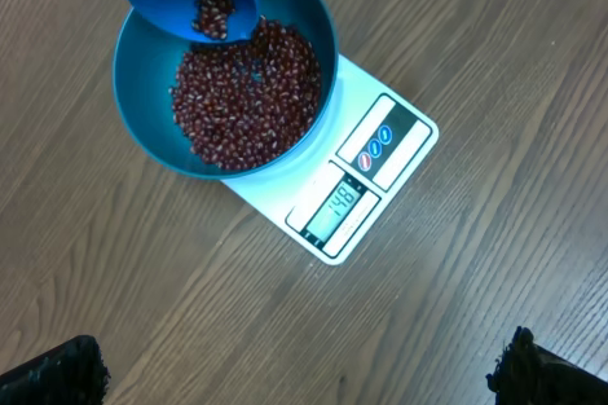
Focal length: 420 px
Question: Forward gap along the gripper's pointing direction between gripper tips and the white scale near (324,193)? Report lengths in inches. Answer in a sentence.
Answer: The approach depth from the fingertips to the white scale near (324,193) is about 10 in.

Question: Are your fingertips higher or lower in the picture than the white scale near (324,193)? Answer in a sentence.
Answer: The fingertips are lower in the picture.

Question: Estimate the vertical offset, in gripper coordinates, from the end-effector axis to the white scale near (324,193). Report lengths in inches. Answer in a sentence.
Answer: The gripper's vertical error to the white scale near (324,193), expressed in its own frame, is 3 in down.

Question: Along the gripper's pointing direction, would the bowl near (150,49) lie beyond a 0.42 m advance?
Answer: no

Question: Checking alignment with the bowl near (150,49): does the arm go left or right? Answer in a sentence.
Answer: For alignment with the bowl near (150,49), the direction of travel is left.

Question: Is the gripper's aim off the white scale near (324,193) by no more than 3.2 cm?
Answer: no

